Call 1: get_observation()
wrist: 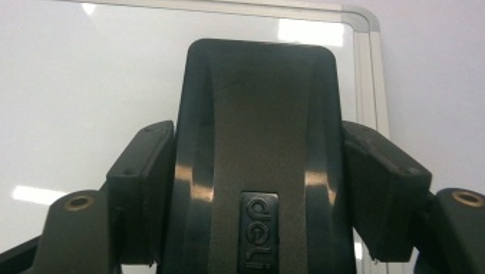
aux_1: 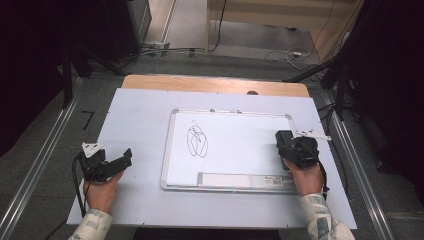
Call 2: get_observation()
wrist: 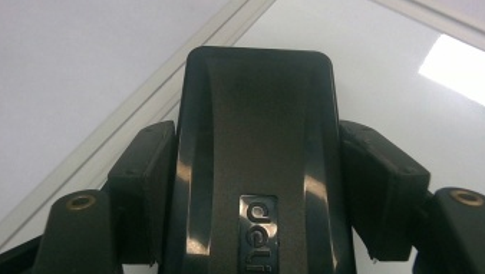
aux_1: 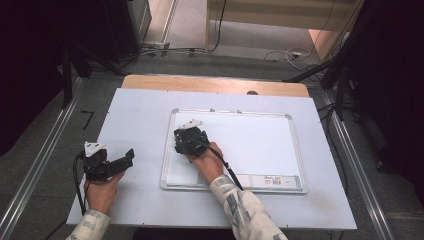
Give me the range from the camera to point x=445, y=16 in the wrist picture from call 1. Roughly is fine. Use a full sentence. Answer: The photo places point x=445, y=16 in the wrist picture from call 1 at a depth of 25 centimeters.
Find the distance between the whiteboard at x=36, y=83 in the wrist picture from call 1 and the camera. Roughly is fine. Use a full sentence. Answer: Looking through the camera, the whiteboard at x=36, y=83 in the wrist picture from call 1 is about 20 centimeters away.
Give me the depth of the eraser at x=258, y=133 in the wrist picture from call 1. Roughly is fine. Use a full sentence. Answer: The estimated depth of the eraser at x=258, y=133 in the wrist picture from call 1 from the camera is 8 centimeters.
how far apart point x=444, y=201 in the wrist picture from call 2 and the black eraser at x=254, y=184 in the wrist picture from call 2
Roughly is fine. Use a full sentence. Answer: The estimated distance from the black eraser at x=254, y=184 in the wrist picture from call 2 to point x=444, y=201 in the wrist picture from call 2 is 4 centimeters.
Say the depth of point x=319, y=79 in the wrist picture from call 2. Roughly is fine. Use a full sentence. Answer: Looking through the camera, point x=319, y=79 in the wrist picture from call 2 is about 9 centimeters away.
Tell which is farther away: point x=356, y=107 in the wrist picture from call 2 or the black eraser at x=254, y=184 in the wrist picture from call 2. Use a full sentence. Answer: Comparing the black eraser at x=254, y=184 in the wrist picture from call 2 and point x=356, y=107 in the wrist picture from call 2, the more distant object is point x=356, y=107 in the wrist picture from call 2.
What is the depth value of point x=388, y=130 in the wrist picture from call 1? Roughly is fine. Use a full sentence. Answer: The z-distance from the camera to point x=388, y=130 in the wrist picture from call 1 is 18 centimeters.
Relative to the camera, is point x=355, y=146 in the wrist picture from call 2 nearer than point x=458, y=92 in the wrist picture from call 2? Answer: yes
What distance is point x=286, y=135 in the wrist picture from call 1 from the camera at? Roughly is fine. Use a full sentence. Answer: Measured from the camera, point x=286, y=135 in the wrist picture from call 1 is 8 centimeters away.
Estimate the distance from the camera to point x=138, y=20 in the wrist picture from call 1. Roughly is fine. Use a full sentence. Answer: Seen from the camera, point x=138, y=20 in the wrist picture from call 1 lies at a depth of 23 centimeters.
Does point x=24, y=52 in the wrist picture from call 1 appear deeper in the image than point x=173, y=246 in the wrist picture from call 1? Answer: yes
